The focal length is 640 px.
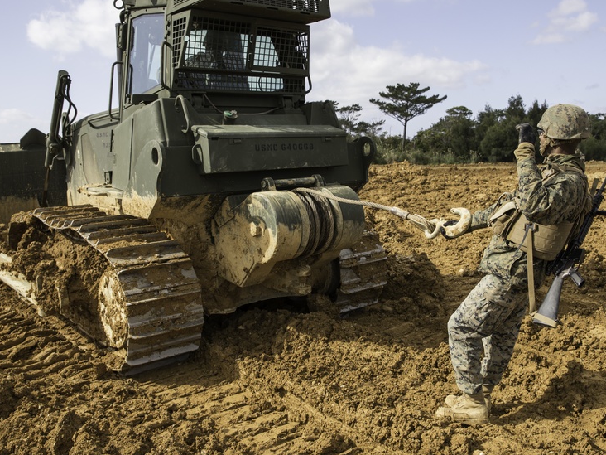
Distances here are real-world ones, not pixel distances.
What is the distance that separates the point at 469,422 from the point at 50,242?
402 centimetres

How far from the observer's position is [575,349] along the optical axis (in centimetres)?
506

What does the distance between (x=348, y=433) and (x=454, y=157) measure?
71.3ft

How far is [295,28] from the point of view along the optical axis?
5861 millimetres

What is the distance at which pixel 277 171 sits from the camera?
17.0 ft

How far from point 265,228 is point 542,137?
6.44 feet

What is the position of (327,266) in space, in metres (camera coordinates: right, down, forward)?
(0.22, 0.34, 5.68)

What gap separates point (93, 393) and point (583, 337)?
3.86 metres

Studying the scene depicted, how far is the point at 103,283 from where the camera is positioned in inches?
197

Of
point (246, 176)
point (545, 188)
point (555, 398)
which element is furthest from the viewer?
point (246, 176)

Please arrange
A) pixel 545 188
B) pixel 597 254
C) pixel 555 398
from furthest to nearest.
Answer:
pixel 597 254, pixel 555 398, pixel 545 188

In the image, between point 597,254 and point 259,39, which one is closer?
point 259,39

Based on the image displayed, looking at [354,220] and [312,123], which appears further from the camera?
[312,123]

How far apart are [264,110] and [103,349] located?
2.44 metres

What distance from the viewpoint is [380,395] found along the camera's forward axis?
418 cm

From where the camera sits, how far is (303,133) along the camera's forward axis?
5.20 m

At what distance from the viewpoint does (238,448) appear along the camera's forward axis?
369 cm

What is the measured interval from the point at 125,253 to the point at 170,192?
538 millimetres

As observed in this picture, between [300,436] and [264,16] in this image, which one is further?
[264,16]

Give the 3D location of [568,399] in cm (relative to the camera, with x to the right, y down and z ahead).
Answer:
(174, 112, 412)

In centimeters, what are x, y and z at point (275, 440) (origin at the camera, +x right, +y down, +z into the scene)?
(-16, 126, 382)

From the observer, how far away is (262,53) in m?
5.77

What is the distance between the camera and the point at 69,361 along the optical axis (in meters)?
5.07
